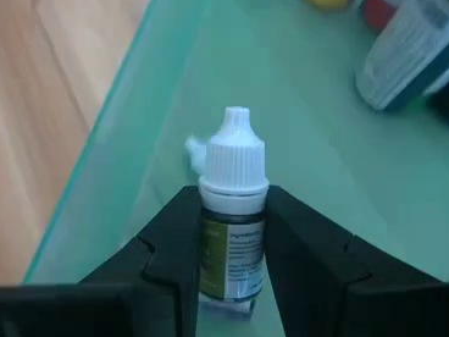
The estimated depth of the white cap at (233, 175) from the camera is 95 millimeters.
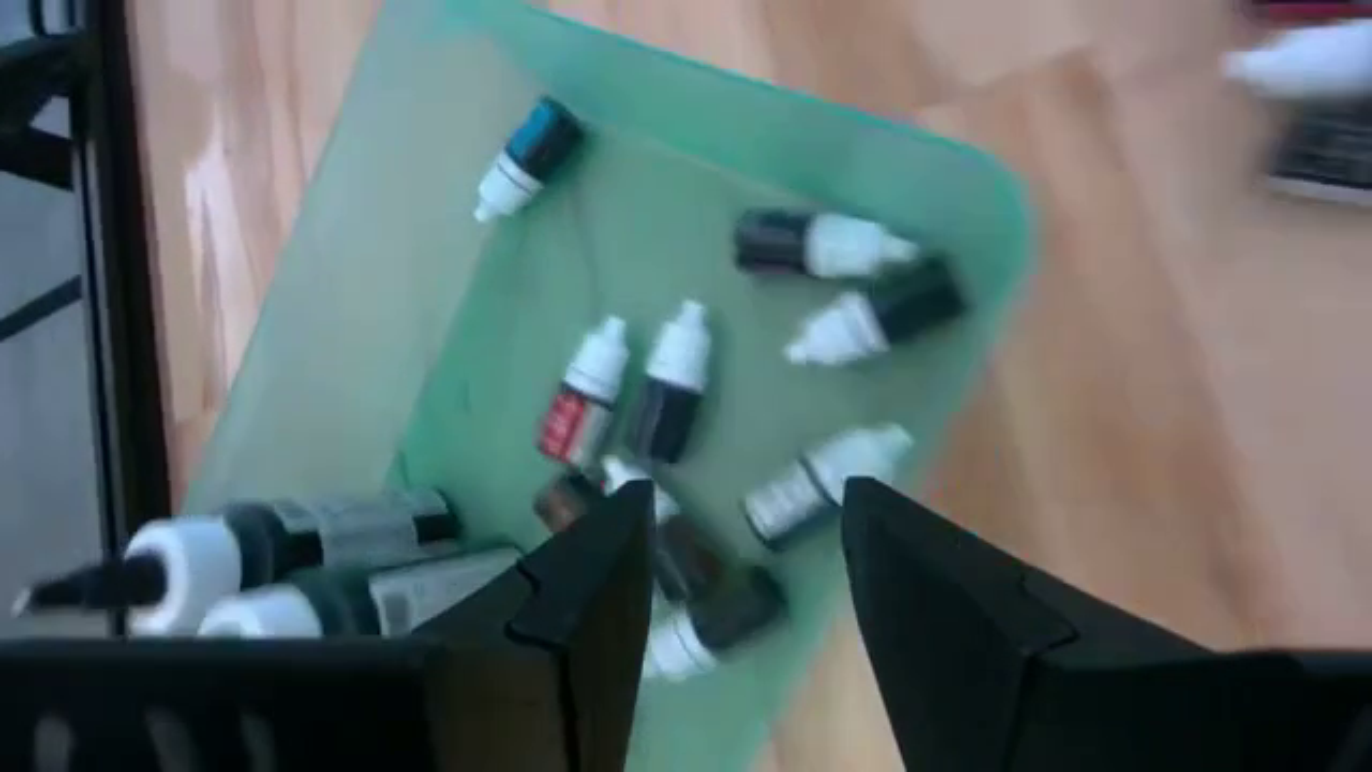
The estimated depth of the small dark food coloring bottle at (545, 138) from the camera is 230 millimeters.
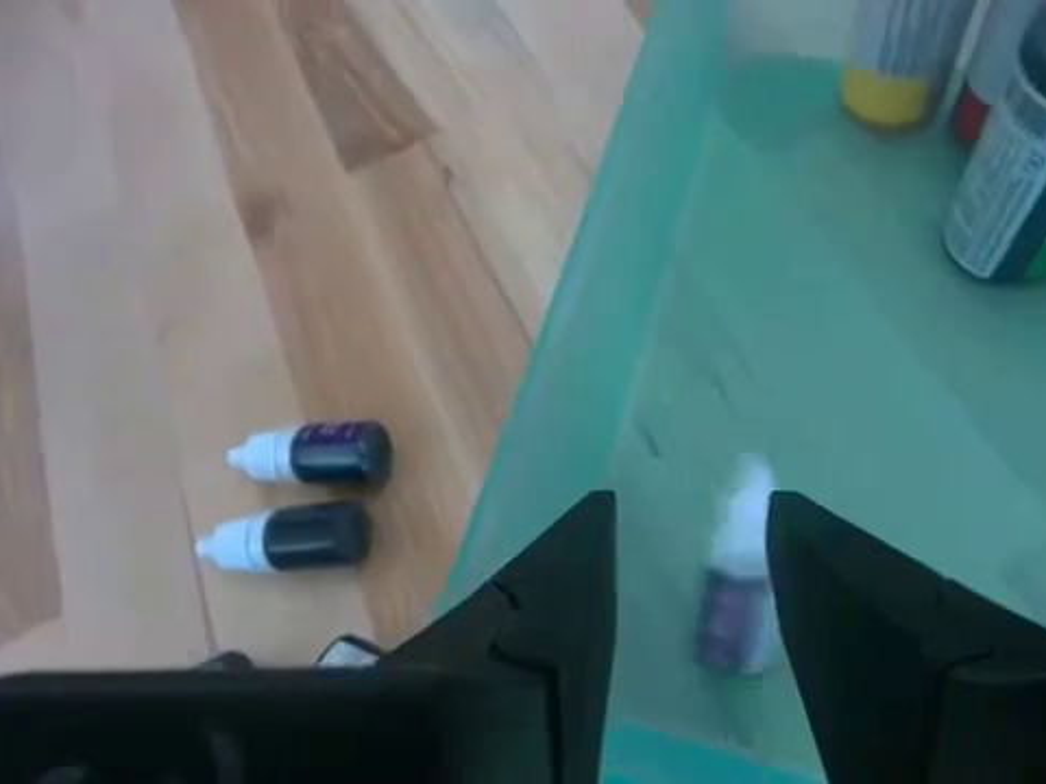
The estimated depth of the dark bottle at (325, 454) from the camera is 202 millimeters.
